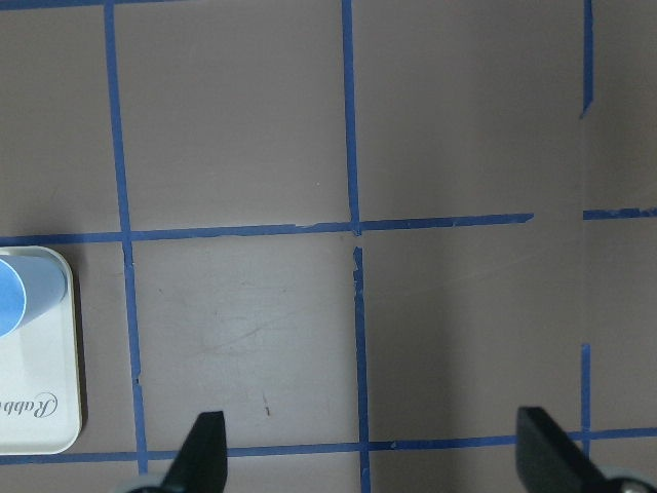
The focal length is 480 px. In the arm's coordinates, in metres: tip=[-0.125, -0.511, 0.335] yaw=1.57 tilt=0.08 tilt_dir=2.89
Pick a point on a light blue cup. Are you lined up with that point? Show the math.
Light blue cup: pixel (15, 307)
Spot straight below the gripper: (339, 290)
Offset right in the image ≈ -0.296 m
Offset up in the image ≈ 0.001 m
Image right, in the arm's axes = (cos(yaw), sin(yaw)) = (cos(1.57), sin(1.57)) = (0.001, 1.000)
Image up, in the arm's axes = (-sin(yaw), cos(yaw)) = (-1.000, 0.001)
Move = offset right × image right + offset up × image up = -0.296 × (0.001, 1.000) + 0.001 × (-1.000, 0.001) = (-0.001, -0.296) m
Target = tip + move = (-0.125, -0.511) + (-0.001, -0.296) = (-0.126, -0.807) m
Length of the move = √((-0.001)² + (-0.296)²) = 0.296 m
Lined up (within 0.02 m)? 0.296 ≥ 0.02, so no
